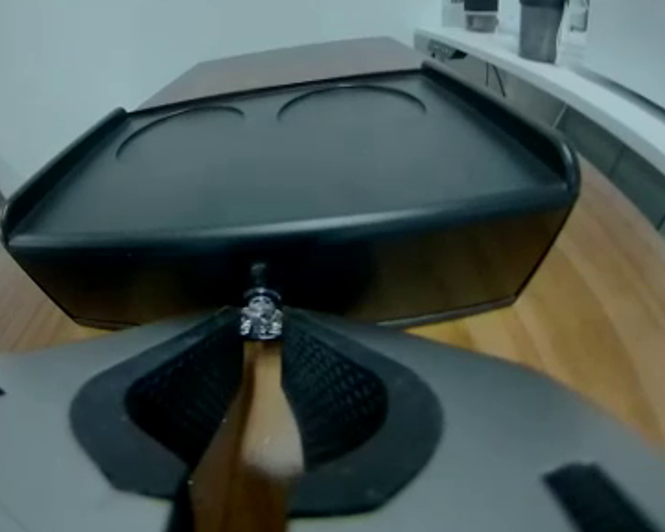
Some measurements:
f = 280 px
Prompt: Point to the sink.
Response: Not in the image

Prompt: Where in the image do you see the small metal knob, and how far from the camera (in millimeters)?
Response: (258,313), 109 millimeters

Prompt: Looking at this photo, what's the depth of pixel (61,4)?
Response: Approx. 339 millimeters

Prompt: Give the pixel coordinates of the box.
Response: (293,175)

